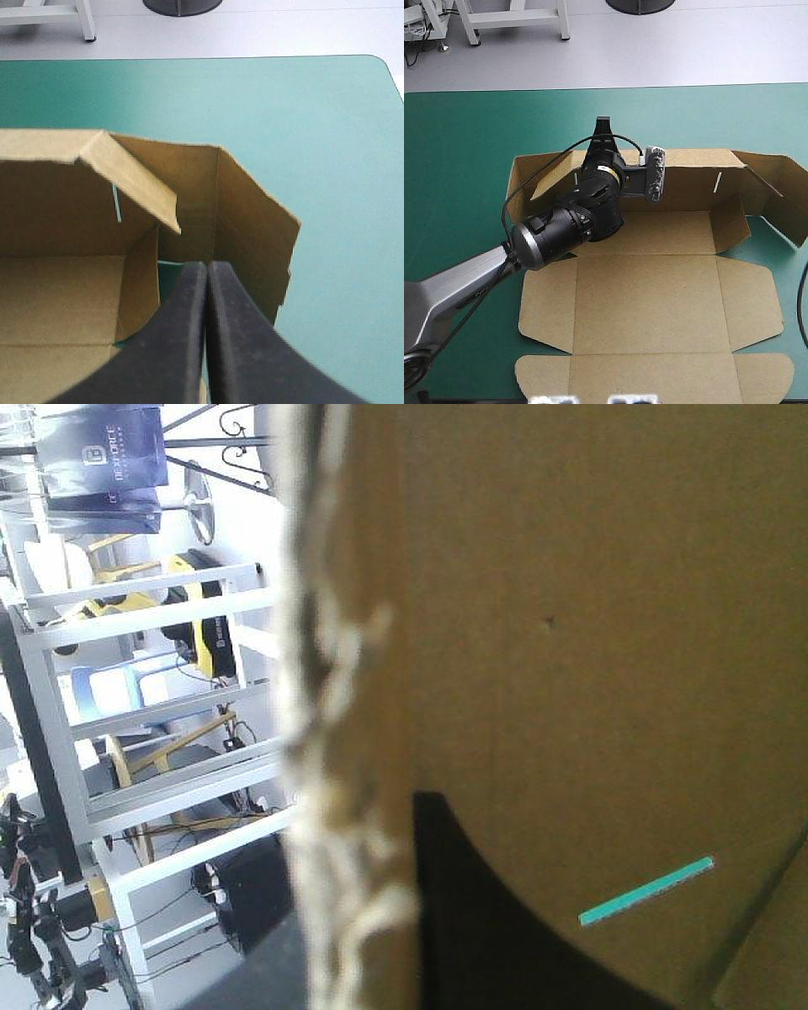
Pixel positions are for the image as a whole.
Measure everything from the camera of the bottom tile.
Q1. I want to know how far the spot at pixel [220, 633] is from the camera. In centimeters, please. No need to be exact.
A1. 322 cm

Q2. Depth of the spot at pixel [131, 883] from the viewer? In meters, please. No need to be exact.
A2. 1.85 m

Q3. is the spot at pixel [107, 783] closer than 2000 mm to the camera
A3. No

